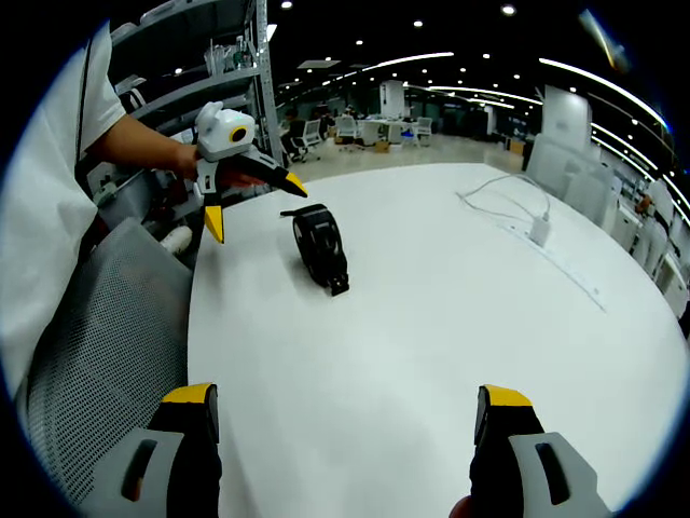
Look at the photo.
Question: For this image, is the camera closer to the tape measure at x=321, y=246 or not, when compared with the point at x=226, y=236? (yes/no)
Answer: Yes.

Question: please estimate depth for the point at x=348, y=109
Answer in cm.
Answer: Roughly 445.8 centimeters.

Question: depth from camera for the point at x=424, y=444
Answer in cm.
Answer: Roughly 13.9 centimeters.

